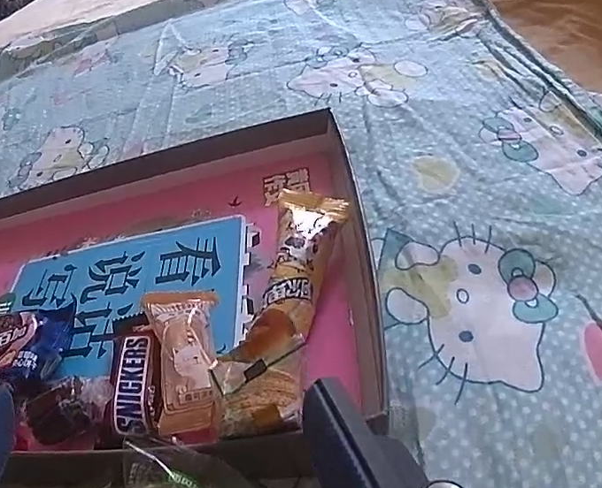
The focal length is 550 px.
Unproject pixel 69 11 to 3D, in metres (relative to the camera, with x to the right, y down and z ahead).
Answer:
(-0.400, -0.430, 0.859)

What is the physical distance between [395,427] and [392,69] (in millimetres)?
319

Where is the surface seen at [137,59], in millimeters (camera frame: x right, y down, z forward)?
(-182, -216, 585)

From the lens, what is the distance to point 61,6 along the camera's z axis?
0.91 metres

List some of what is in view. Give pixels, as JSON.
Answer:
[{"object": "shallow dark box", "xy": [359, 247]}]

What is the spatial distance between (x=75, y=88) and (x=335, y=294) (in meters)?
0.46

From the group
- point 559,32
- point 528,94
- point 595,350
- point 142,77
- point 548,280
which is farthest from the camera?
point 142,77

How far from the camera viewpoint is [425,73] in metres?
0.43

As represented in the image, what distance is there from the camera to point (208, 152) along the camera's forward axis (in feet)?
1.21

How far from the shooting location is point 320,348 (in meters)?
0.25

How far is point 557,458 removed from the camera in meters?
0.19

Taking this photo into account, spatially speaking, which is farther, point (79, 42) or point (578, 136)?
point (79, 42)

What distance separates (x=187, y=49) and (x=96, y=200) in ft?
0.85

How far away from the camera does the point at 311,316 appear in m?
0.25

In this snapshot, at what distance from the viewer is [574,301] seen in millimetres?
246

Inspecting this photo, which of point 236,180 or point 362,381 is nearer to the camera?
point 362,381

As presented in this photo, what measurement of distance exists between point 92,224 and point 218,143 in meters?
0.11

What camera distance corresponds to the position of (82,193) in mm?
384
